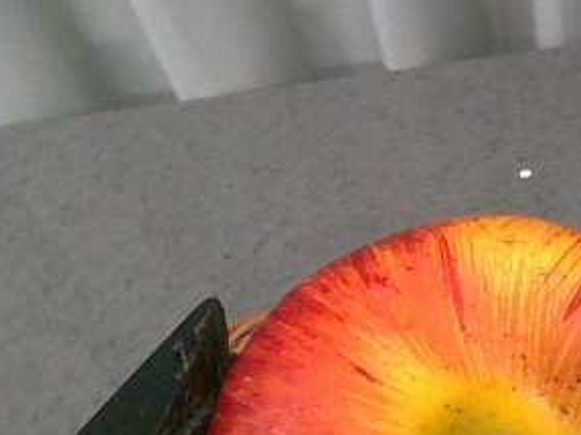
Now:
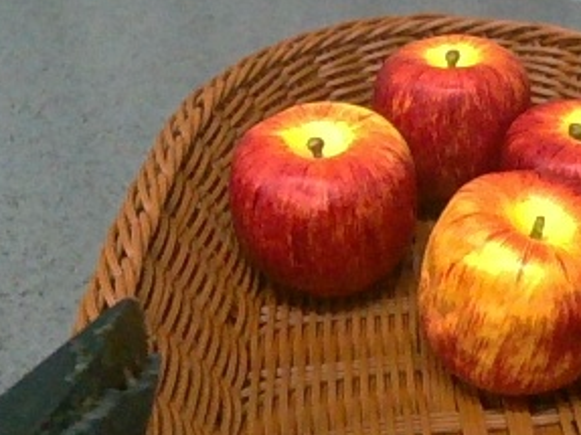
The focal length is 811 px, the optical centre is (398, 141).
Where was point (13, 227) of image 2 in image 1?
out of view
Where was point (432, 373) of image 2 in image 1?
out of view
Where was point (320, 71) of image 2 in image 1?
hidden
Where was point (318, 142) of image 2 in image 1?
out of view
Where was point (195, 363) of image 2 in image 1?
out of view
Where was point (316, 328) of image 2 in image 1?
out of view
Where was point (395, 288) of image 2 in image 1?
out of view
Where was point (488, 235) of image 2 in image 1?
out of view
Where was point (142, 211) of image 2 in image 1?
out of view
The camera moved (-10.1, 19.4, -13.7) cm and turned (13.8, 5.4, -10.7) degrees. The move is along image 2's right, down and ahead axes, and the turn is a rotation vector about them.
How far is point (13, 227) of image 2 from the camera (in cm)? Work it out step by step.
Same point in image 1: out of view, so can't triangulate
Estimated depth: about 37.2 cm
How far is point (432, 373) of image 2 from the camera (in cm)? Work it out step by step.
Same point in image 1: out of view, so can't triangulate
Estimated depth: about 28.1 cm
